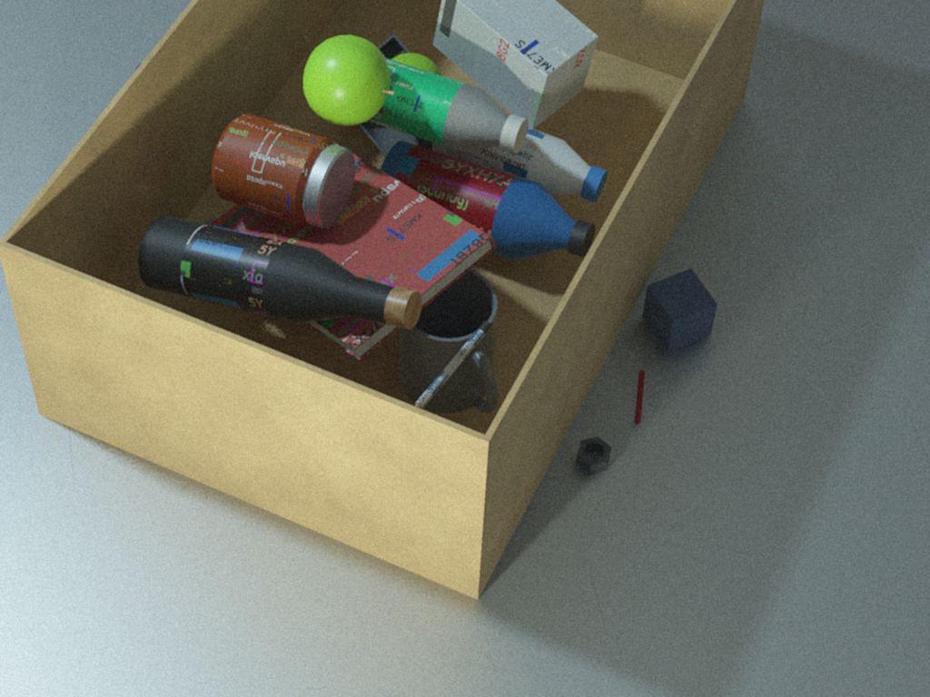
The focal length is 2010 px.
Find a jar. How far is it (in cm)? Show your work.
Position in the image: (282, 171)
Opposite edges: (215, 149), (350, 193)
Size in the image = √((350 - 215)² + (193 - 149)²) = 142 px
Physical size ≈ 11.6 cm
Depth = focal length · physical size / size in the image = 2010 · 11.6 / 142 = 164.2 cm
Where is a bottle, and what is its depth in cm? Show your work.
Position in the image: (264, 276)
Opposite edges: (140, 246), (420, 312)
Size in the image = √((420 - 140)² + (312 - 246)²) = 288 px
Physical size ≈ 23.7 cm
Depth = focal length · physical size / size in the image = 2010 · 23.7 / 288 = 165.4 cm
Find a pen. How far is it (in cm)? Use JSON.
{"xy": [452, 365], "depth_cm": 157.1}
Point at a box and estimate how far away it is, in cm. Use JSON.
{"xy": [519, 51], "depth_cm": 169.3}
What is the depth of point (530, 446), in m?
1.541
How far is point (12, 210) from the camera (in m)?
1.792
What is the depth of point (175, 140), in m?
1.704
